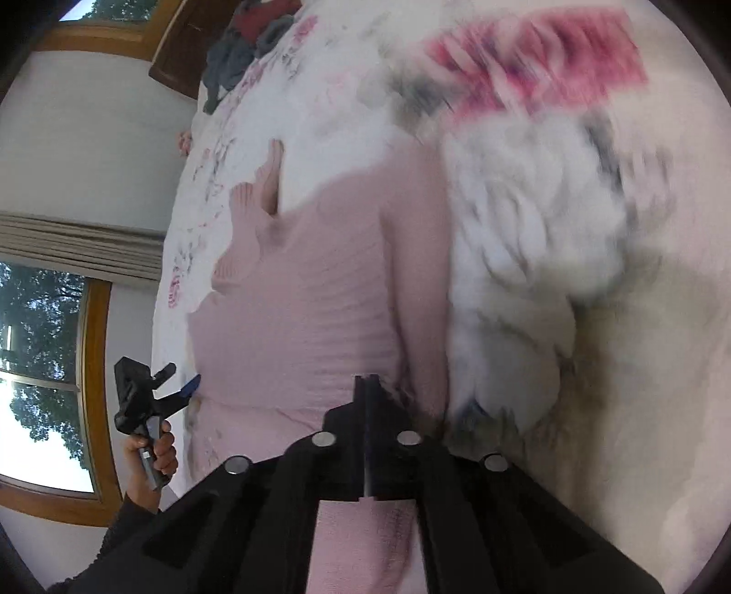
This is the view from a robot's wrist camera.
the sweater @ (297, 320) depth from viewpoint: 0.183m
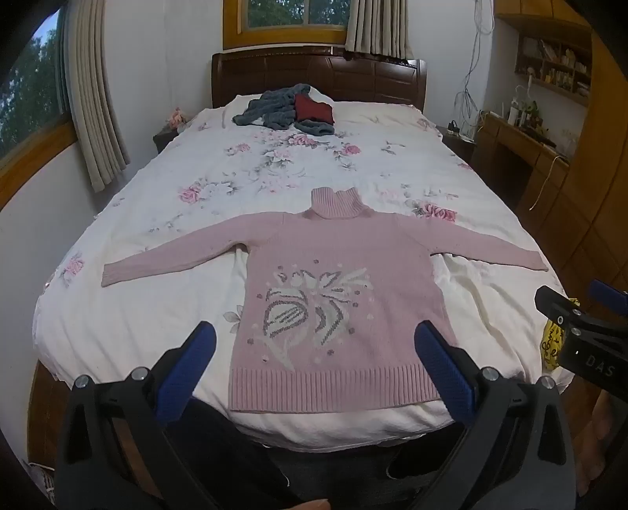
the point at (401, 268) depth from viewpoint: 0.535m
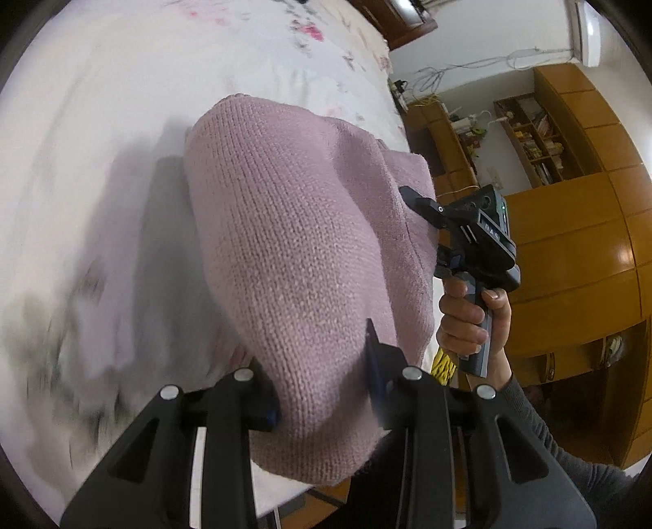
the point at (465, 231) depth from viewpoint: 0.188m
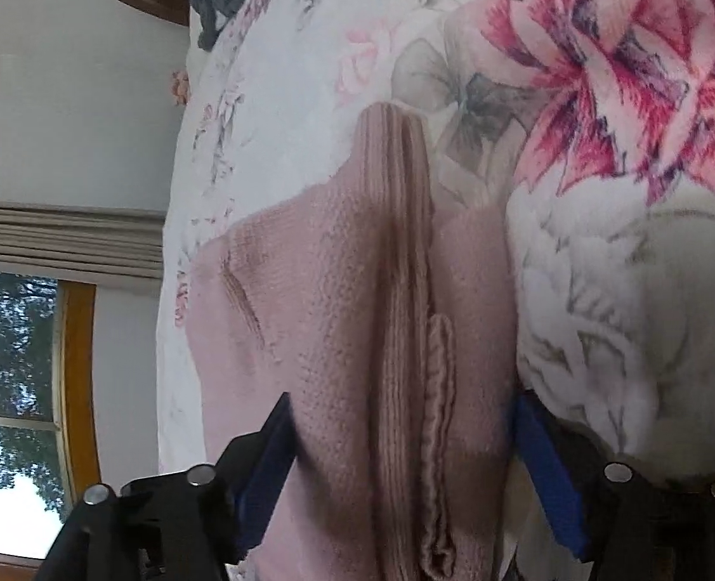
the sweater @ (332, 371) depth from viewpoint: 0.102m
